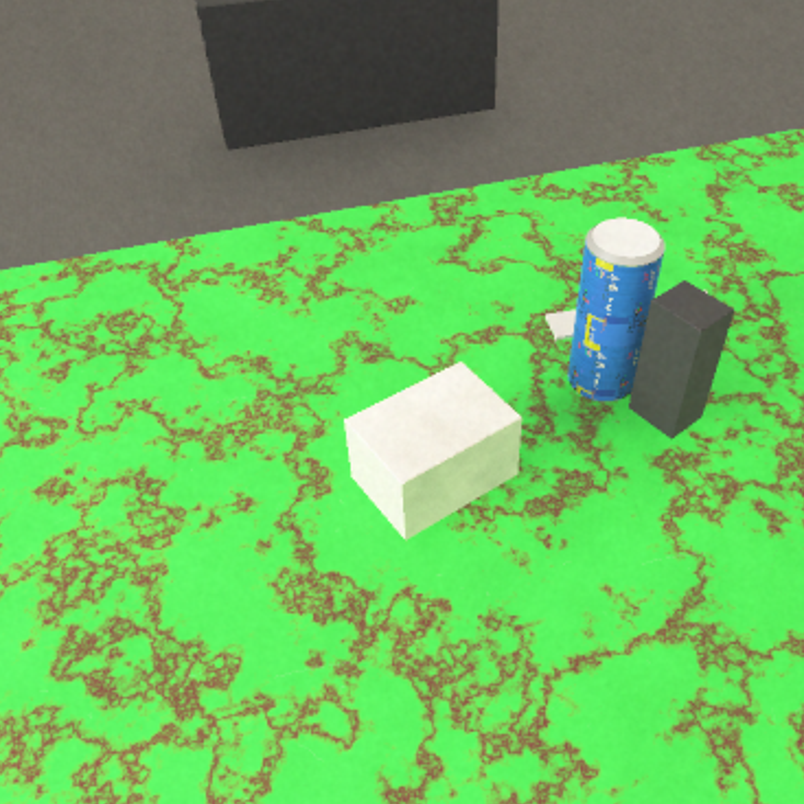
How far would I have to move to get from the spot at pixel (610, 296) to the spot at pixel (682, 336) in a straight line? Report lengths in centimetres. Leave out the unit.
5
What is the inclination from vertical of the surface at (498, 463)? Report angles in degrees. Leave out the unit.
0
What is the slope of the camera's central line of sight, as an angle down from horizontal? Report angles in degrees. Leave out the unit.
45
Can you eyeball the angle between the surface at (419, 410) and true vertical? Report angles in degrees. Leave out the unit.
90
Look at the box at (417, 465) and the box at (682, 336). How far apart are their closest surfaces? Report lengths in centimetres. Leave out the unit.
11
